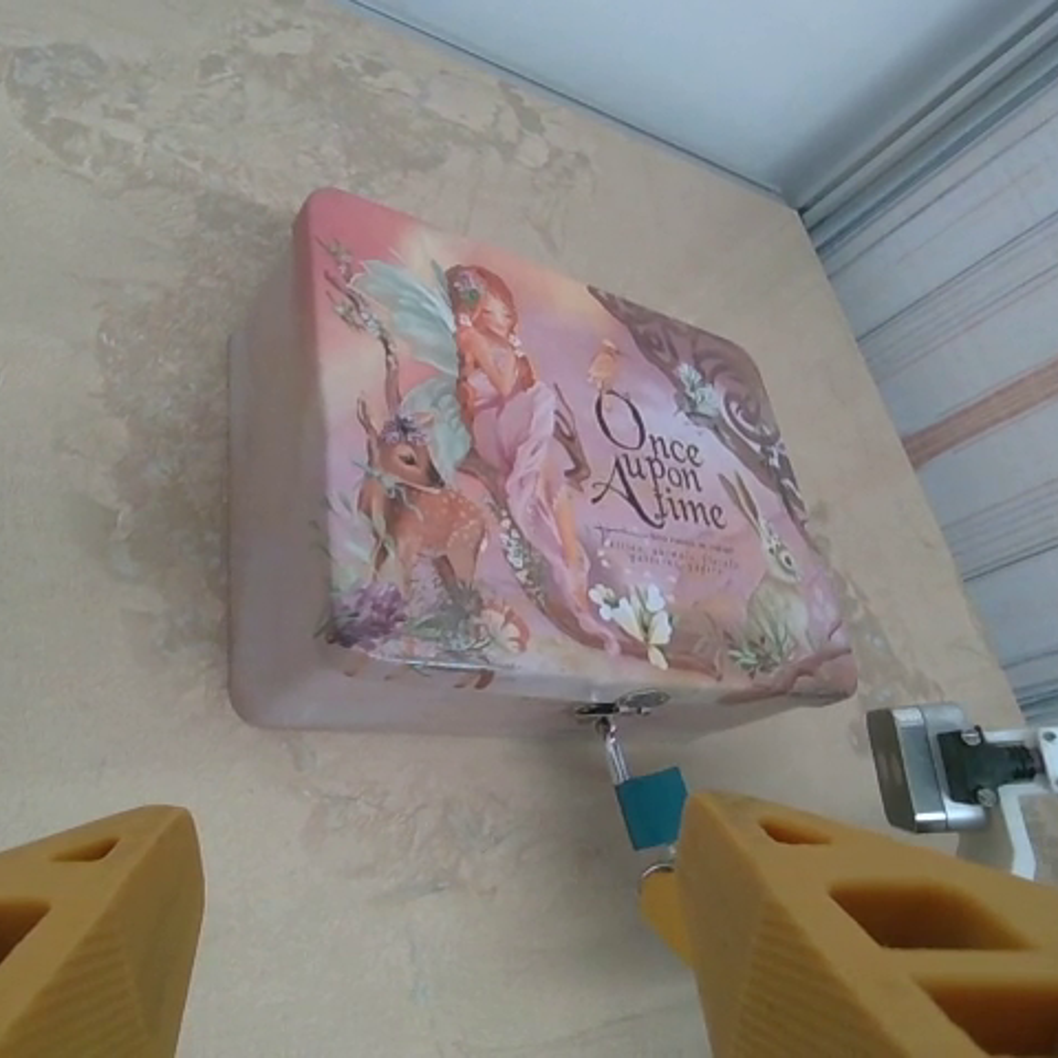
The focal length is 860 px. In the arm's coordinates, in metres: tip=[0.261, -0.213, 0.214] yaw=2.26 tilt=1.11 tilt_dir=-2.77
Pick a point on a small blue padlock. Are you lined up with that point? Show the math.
Small blue padlock: at (651, 799)
Spot straight below the gripper: (40, 966)
Offset right in the picture ~ 0.183 m
Offset up in the picture ~ 0.060 m
Picture right, in the arm's axes = (cos(yaw), sin(yaw)) = (cos(2.26), sin(2.26)) = (-0.636, 0.772)
Picture up, in the arm's axes = (-sin(yaw), cos(yaw)) = (-0.772, -0.636)
Move = offset right * picture right + offset up * picture up = 0.183 * (-0.636, 0.772) + 0.060 * (-0.772, -0.636) = (-0.163, 0.103) m
Target = tip + move = (0.261, -0.213) + (-0.163, 0.103) = (0.098, -0.110) m
Distance to move = sqrt((-0.163)**2 + 0.103**2) = 0.193 m
Lined up (within 0.02 m)? 0.193 >= 0.02, so no
